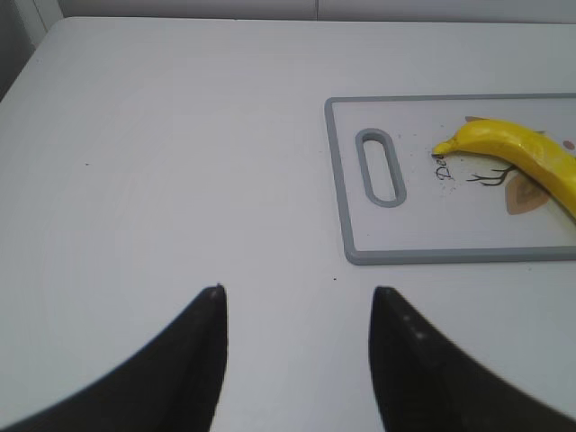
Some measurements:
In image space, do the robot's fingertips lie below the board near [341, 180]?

Yes.

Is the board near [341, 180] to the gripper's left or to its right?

right

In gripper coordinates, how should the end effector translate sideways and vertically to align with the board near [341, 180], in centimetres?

Shift 4.8 cm right and 6.3 cm down.

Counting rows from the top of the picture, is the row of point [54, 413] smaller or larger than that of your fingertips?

The row number is larger for point [54, 413].

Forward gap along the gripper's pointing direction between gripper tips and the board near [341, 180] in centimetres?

Around 32.8 cm forward.

